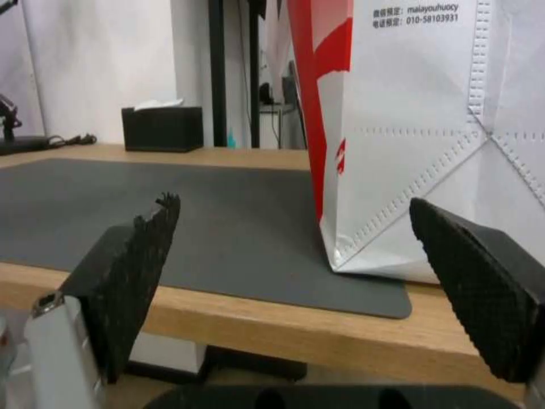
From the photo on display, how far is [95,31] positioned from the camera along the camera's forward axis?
2.941 feet

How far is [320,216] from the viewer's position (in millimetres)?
289

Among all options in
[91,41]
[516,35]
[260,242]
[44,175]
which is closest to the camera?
[516,35]

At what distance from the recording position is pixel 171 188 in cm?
48.2

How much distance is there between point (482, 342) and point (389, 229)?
0.541 feet

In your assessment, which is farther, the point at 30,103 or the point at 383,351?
the point at 30,103

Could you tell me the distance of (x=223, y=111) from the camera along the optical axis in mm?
1015

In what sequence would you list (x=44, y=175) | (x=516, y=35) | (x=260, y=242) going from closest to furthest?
(x=516, y=35), (x=260, y=242), (x=44, y=175)

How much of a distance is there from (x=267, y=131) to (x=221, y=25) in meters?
1.021

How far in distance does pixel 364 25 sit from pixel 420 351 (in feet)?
0.662

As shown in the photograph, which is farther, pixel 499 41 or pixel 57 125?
pixel 57 125

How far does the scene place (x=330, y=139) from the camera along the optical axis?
0.846ft

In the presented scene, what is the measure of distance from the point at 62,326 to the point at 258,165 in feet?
1.937

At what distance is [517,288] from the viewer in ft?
0.246

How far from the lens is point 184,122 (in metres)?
0.777

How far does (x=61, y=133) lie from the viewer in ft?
3.247

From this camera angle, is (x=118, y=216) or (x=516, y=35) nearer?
(x=516, y=35)

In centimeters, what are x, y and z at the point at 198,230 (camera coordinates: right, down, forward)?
(-9.6, 2.5, 35.2)

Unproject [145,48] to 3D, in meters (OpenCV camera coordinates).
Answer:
(-0.410, -0.377, 0.877)

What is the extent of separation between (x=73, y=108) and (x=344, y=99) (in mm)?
1070

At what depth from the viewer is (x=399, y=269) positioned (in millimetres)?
251

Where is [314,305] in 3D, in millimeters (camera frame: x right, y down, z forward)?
(37, 66, 241)

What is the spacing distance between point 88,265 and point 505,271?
122 millimetres
